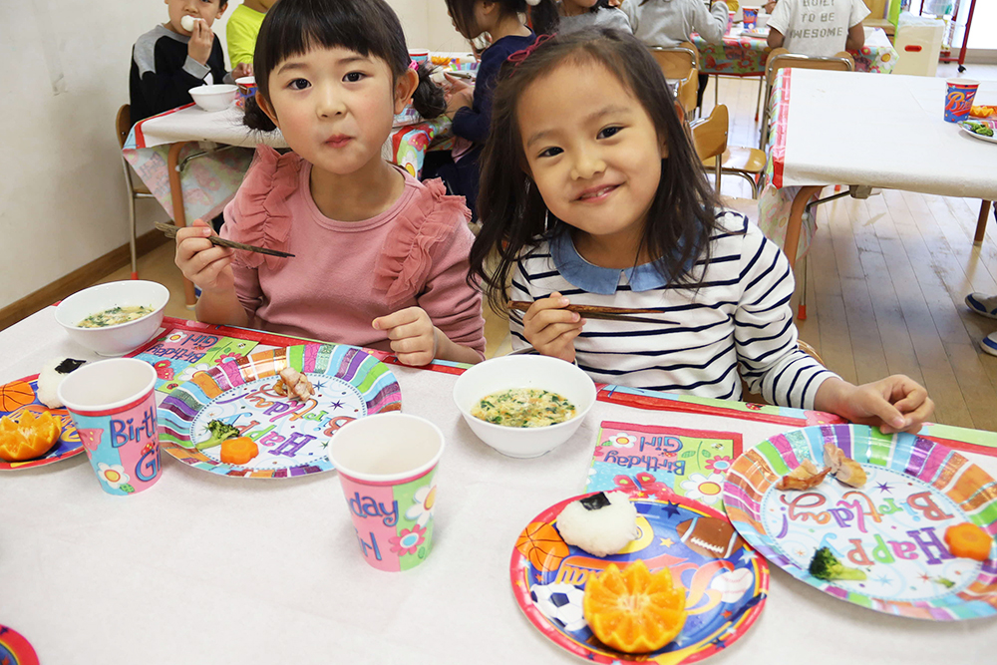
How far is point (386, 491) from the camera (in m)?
0.68
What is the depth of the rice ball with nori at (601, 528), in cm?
69.3
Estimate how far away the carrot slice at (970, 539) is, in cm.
67.3
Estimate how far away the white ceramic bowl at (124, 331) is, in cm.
116.2
